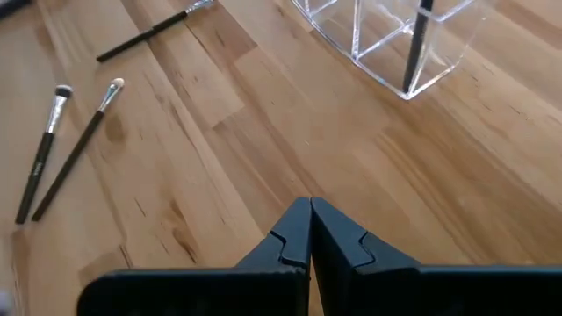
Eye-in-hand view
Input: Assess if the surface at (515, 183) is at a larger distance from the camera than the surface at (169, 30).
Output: No.
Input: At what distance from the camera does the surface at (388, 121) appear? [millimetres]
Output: 221
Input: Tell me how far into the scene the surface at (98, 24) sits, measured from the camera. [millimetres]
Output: 320
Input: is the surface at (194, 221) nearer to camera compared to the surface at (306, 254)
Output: No.
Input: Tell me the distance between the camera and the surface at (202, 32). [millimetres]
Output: 289
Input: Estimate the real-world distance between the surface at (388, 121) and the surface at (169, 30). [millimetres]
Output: 241
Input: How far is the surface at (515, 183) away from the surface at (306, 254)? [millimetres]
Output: 196
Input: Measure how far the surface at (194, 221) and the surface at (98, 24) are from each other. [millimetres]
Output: 267
